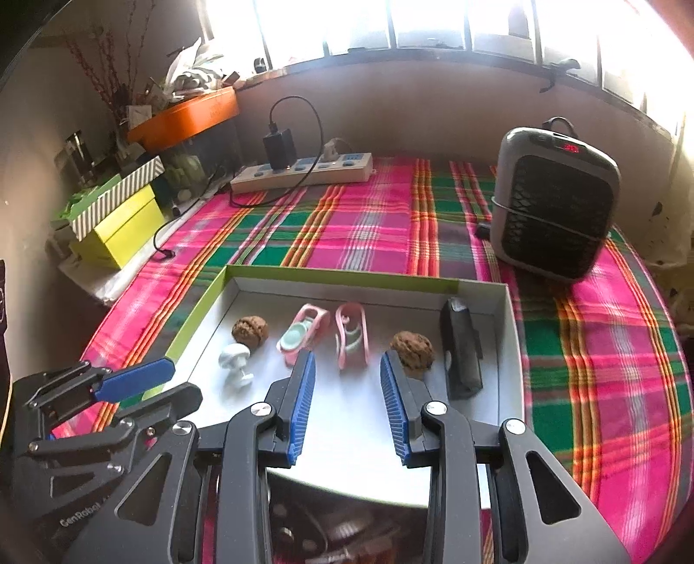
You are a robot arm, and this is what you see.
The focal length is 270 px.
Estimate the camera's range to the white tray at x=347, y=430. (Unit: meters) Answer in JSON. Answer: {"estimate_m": 0.153}
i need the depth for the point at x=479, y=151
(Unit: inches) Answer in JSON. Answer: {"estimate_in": 16.1}
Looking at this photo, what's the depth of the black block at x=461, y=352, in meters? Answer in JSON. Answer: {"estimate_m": 0.148}
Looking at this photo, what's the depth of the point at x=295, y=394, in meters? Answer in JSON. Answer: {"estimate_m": 0.088}
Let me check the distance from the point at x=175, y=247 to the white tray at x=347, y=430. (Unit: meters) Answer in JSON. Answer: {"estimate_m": 0.366}
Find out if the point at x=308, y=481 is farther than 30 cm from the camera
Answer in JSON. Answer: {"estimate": false}
